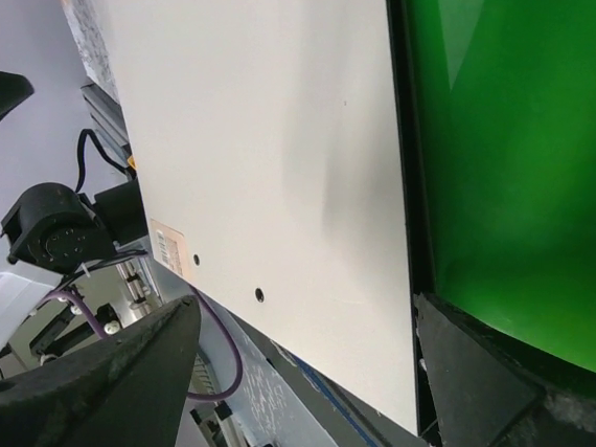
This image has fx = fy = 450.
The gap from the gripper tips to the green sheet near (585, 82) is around 10 centimeters.
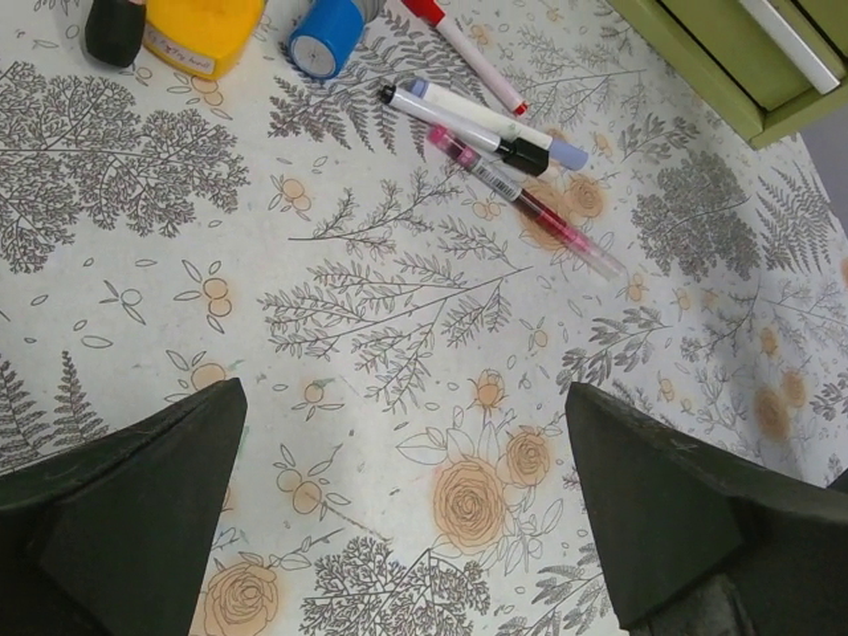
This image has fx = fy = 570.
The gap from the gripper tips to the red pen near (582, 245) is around 23 centimeters.
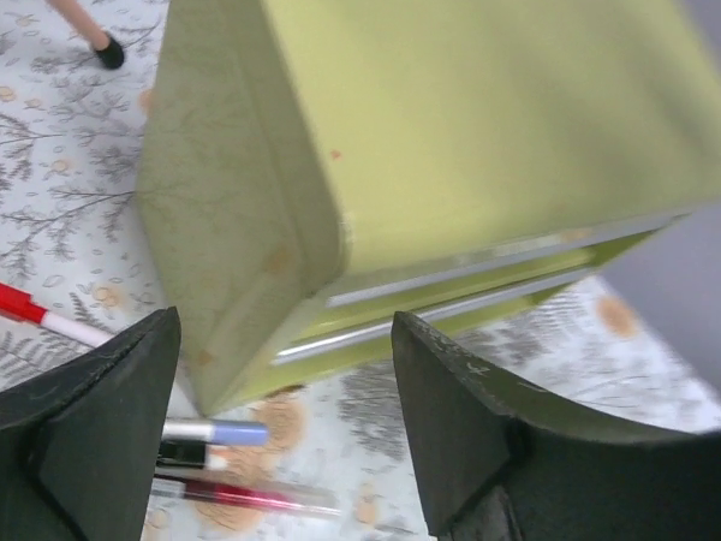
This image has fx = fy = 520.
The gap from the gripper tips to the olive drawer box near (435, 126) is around 8 centimeters.
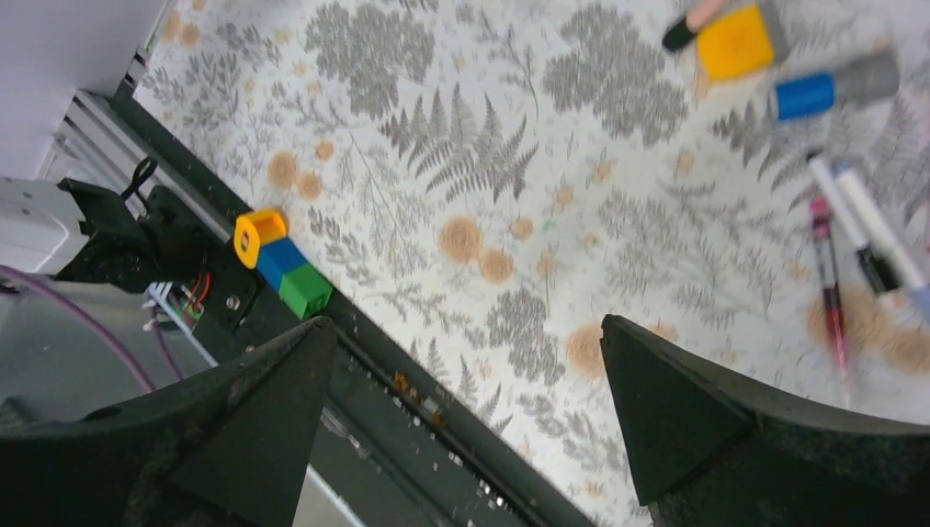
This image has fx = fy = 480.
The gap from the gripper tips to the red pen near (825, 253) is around 30 centimeters.
